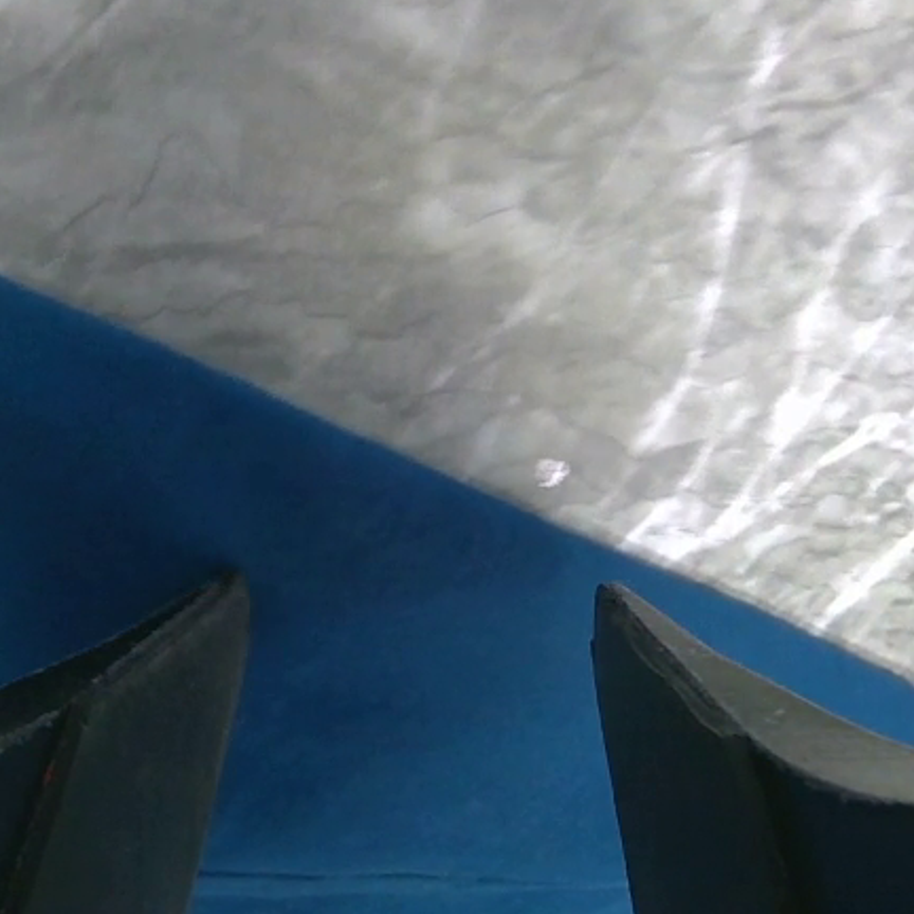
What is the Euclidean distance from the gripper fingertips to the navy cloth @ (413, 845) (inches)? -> 3.4 in.
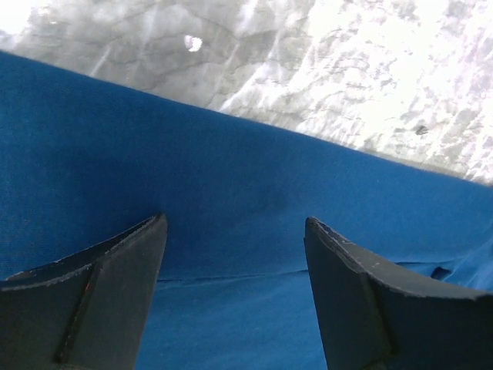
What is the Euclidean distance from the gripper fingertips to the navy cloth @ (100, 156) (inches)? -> 2.6 in.
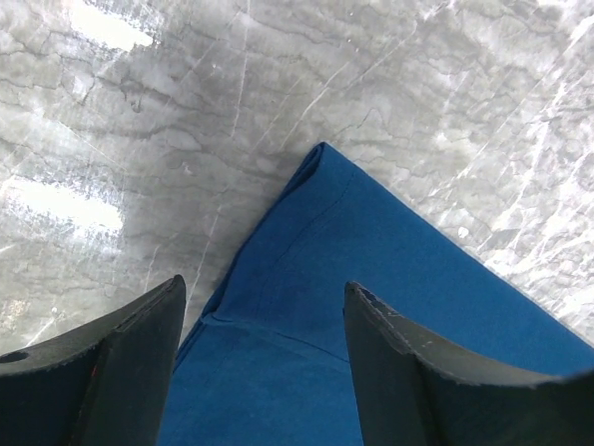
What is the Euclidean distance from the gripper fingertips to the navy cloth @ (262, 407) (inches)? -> 4.9 in.
